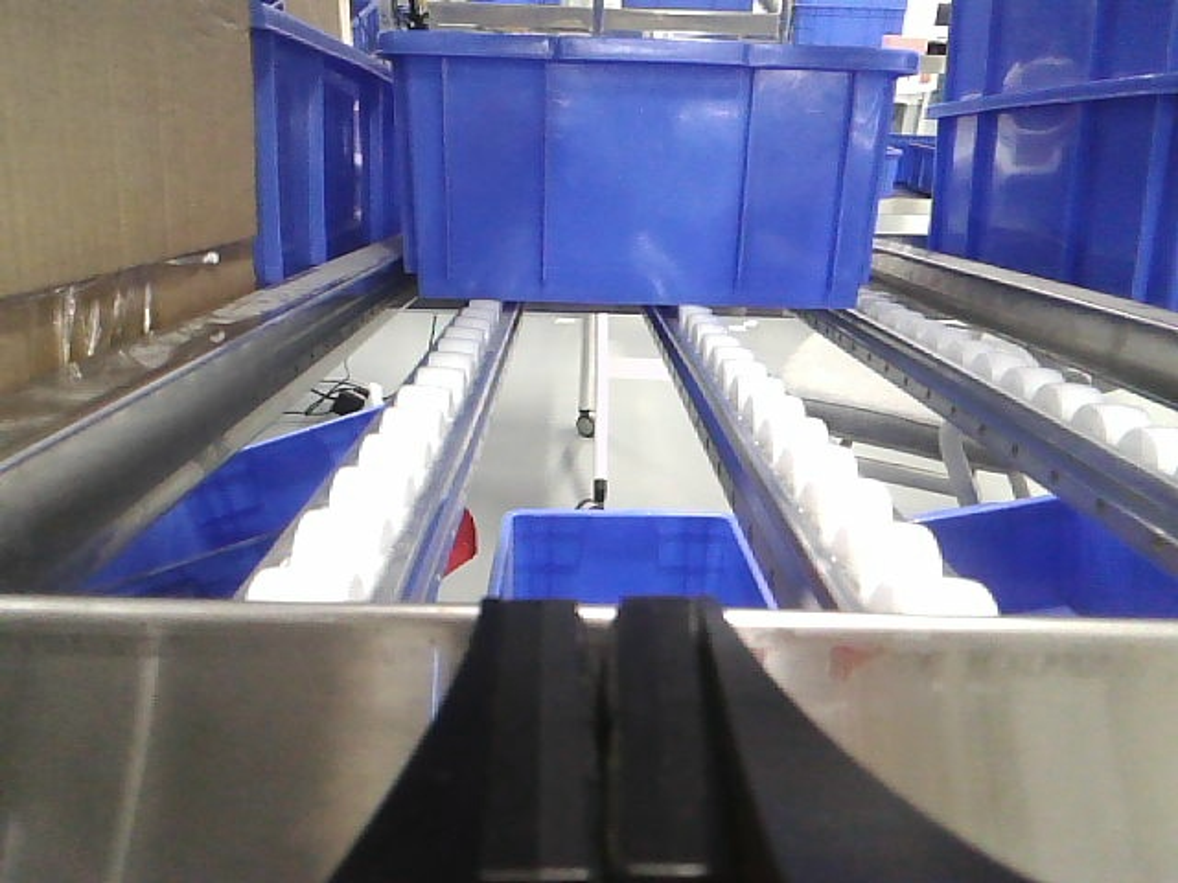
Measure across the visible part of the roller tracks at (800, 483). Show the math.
Actual size ≈ 5.0 cm
Edge pixels: (747, 536), (839, 446)
Size in pixels = √((839 − 747)² + (536 − 446)²) = 129 px
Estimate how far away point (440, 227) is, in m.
0.63
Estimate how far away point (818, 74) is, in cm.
60.3
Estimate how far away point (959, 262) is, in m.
0.80
